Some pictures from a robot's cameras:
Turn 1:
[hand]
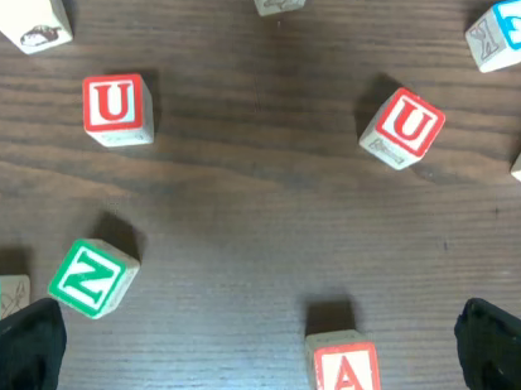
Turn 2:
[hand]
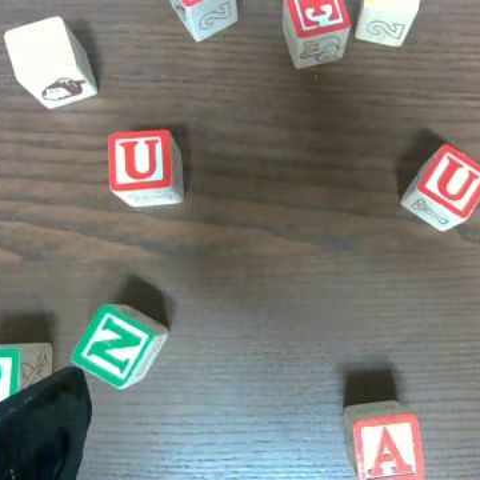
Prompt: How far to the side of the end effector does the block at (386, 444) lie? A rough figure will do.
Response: 4 centimetres to the right or so.

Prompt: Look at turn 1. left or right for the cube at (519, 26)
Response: Right, as far as I can tell.

